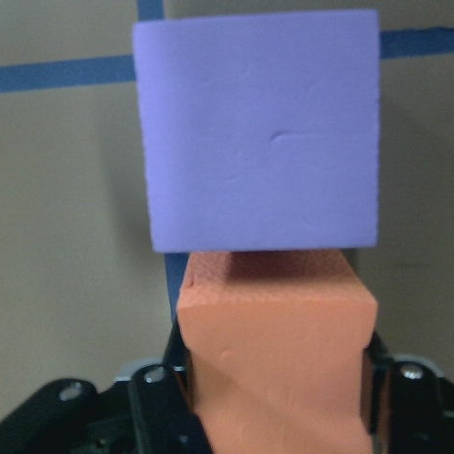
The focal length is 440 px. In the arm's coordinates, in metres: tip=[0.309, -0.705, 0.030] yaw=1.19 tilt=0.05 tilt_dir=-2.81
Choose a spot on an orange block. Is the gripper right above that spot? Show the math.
Orange block: pixel (274, 351)
Where the gripper would land: (271, 332)
Offset right in the picture: about 0.001 m
Offset up in the picture: about 0.006 m (as if seen from straight overhead; perspective puts the point's pixel below the landing spot)
Picture right, in the arm's axes = (cos(yaw), sin(yaw)) = (cos(1.19), sin(1.19)) = (0.372, 0.928)
Picture up, in the arm's axes = (-sin(yaw), cos(yaw)) = (-0.928, 0.372)
Move = offset right * picture right + offset up * picture up = 0.001 * (0.372, 0.928) + 0.006 * (-0.928, 0.372) = (-0.005, 0.003) m
New position = tip + move = (0.309, -0.705) + (-0.005, 0.003) = (0.304, -0.702) m
Length of the move = sqrt((-0.005)^2 + 0.003^2) = 0.006 m
Lined up (within 0.02 m)? 0.006 < 0.02, so yes
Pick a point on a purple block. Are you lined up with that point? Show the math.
Purple block: pixel (260, 128)
Where the gripper would land: (271, 332)
Offset right in the picture: about -0.004 m
Offset up in the picture: about 0.071 m
Picture right, in the arm's axes = (cos(yaw), sin(yaw)) = (cos(1.19), sin(1.19)) = (0.372, 0.928)
Picture up, in the arm's axes = (-sin(yaw), cos(yaw)) = (-0.928, 0.372)
Move = offset right * picture right + offset up * picture up = -0.004 * (0.372, 0.928) + 0.071 * (-0.928, 0.372) = (-0.067, 0.023) m
New position = tip + move = (0.309, -0.705) + (-0.067, 0.023) = (0.242, -0.682) m
Length of the move = sqrt((-0.067)^2 + 0.023^2) = 0.071 m
Lined up (within 0.02 m)? 0.071 >= 0.02, so no
